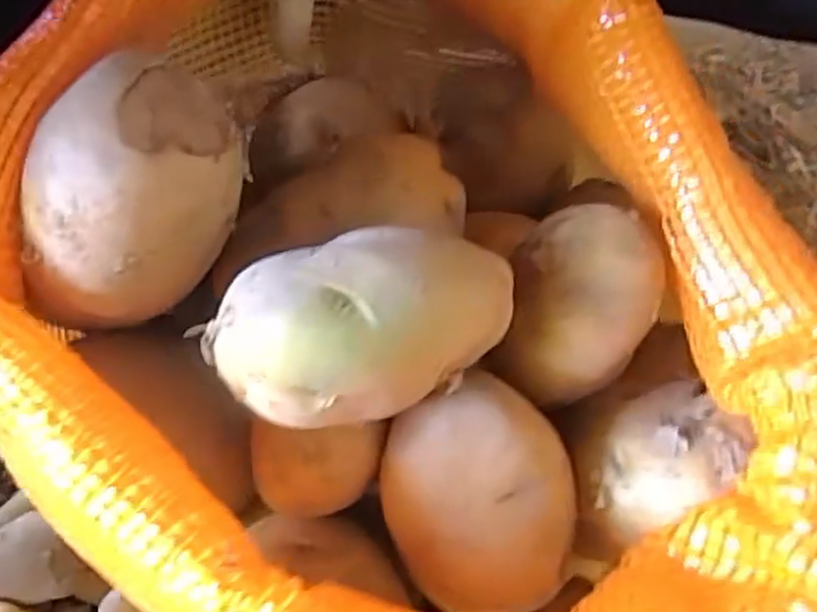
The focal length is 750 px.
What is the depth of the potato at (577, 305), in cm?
23.8
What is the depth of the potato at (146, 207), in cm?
20.3
